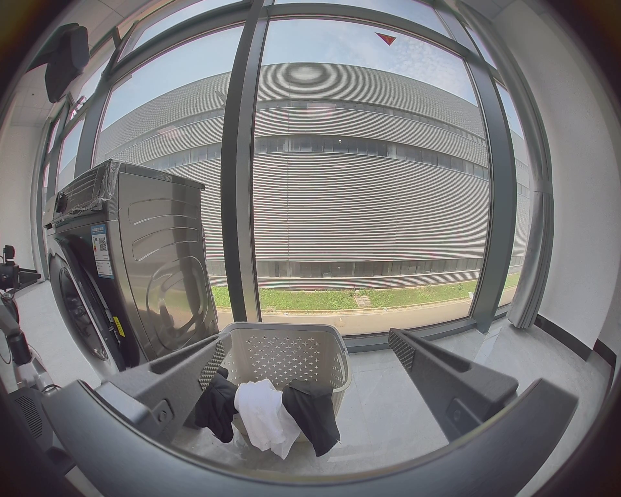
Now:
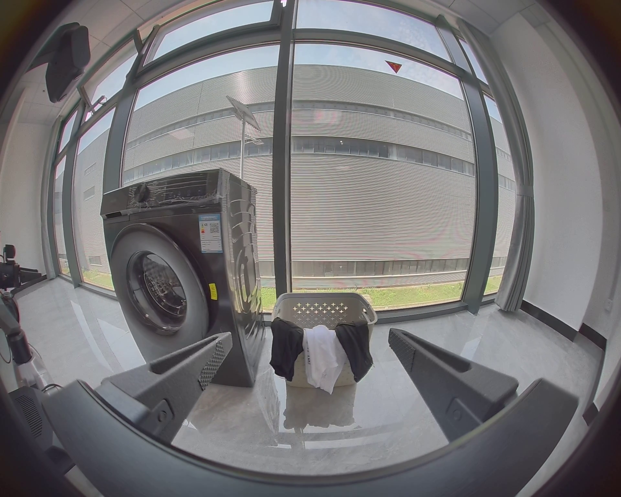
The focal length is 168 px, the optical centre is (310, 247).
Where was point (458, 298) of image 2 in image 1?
[466, 312]
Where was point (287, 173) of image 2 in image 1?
[239, 164]
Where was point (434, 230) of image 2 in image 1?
[438, 231]
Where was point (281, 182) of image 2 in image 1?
[229, 176]
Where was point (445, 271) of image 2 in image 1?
[452, 282]
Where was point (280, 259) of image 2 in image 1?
[233, 276]
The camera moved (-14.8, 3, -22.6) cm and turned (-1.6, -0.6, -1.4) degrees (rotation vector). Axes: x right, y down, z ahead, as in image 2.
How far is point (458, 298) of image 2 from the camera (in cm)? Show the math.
In image 1: (466, 312)
Lens distortion: too large to triangulate
Estimated depth ≈ 109.5 cm
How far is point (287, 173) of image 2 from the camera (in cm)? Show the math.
In image 1: (239, 164)
Lens distortion: too large to triangulate
Estimated depth ≈ 81.6 cm
